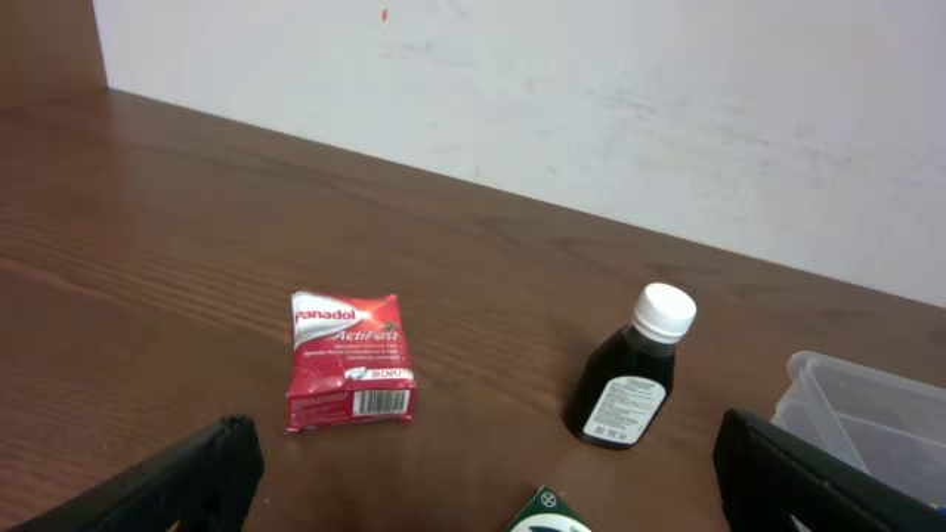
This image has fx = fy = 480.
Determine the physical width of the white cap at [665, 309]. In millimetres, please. About 30 millimetres
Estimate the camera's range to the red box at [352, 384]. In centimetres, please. About 26.5 centimetres
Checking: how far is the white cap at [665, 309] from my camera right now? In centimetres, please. About 25.5 centimetres
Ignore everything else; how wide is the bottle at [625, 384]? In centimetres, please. About 4.5 centimetres
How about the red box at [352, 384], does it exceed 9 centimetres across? No
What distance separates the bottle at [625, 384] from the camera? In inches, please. About 10.9 inches
